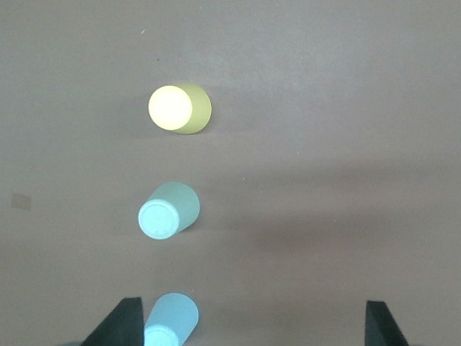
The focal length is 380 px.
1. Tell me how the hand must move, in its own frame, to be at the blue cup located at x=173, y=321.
left: 144 mm, down: 200 mm, forward: 362 mm
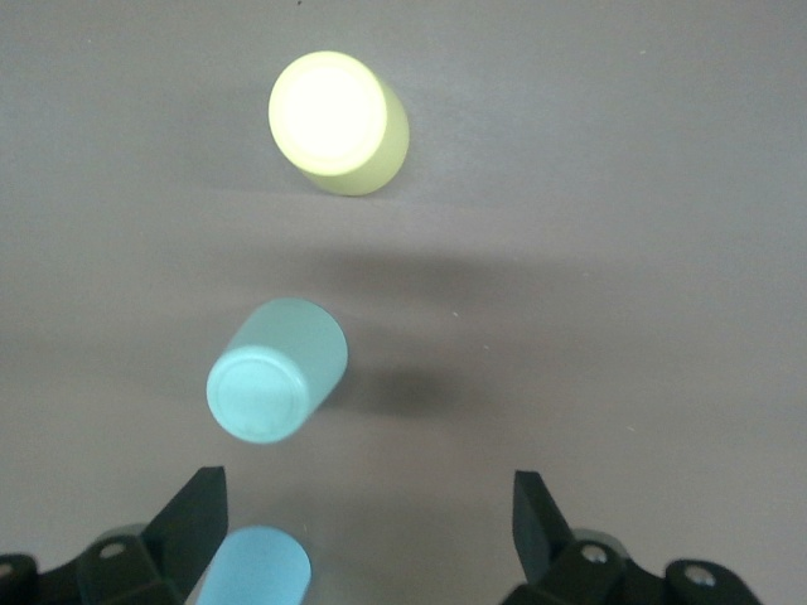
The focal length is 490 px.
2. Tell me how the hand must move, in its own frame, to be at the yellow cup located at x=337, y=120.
left: 21 mm, up: 138 mm, forward: 83 mm
